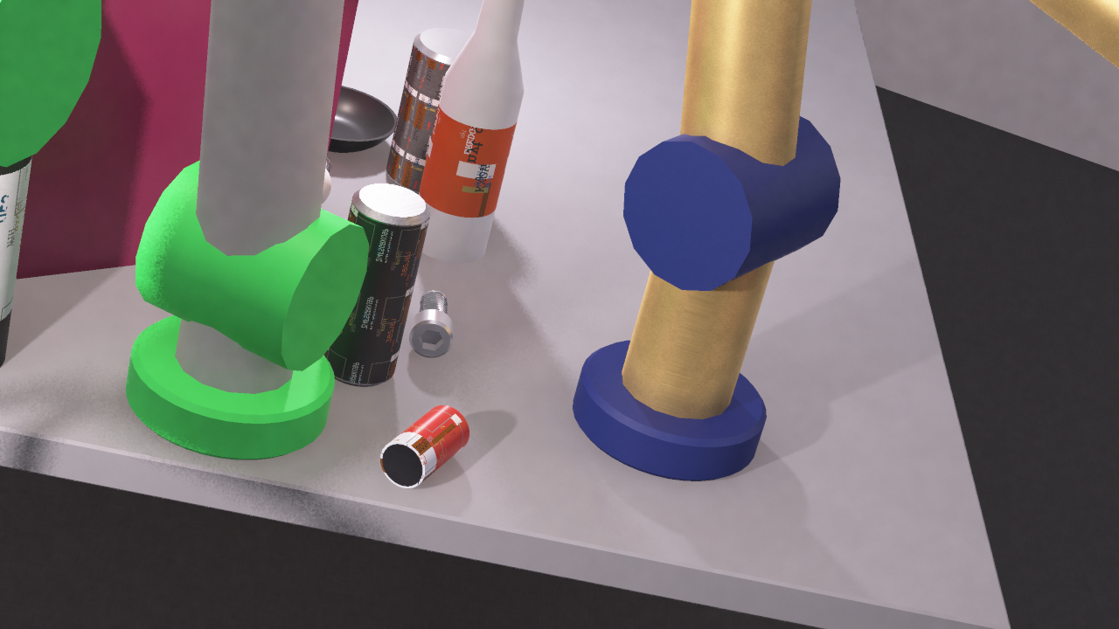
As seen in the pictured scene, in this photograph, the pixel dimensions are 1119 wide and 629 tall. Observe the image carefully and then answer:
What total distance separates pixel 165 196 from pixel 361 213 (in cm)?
14.0

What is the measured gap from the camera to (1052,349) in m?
3.909

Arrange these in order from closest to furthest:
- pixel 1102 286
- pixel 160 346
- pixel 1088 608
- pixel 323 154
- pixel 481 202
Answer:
pixel 323 154
pixel 160 346
pixel 481 202
pixel 1088 608
pixel 1102 286

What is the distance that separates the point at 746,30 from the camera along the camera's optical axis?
1.478 meters

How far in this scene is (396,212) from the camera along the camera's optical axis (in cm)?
154.8

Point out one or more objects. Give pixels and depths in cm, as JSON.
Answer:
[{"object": "bolt", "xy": [432, 326], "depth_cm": 164.7}]

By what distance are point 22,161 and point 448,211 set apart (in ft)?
1.333

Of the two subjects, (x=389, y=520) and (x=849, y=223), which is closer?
(x=389, y=520)

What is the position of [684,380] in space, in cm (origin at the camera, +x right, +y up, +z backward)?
(8.5, -4.4, -158.6)

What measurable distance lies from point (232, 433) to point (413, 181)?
431mm

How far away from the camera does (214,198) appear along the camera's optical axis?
1.432 metres

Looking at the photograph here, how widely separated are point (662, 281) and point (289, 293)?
27.0 centimetres

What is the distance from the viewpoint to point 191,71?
1.617 metres

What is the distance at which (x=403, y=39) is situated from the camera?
213.3 cm

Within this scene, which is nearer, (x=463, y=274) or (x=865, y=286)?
(x=463, y=274)

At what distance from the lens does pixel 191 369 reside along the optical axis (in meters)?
1.504

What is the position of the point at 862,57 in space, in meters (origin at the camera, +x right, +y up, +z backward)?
(0.303, 0.258, -2.356)

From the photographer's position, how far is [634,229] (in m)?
1.549
